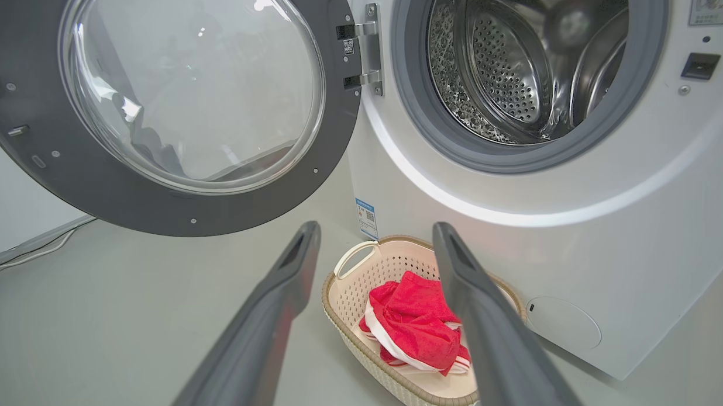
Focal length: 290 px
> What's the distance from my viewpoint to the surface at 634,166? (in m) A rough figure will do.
0.30 m.
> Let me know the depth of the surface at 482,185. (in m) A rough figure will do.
0.45 m.
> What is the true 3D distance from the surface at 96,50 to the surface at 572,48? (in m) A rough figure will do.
0.76 m.
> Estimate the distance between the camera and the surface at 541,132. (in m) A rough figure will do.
0.68 m.
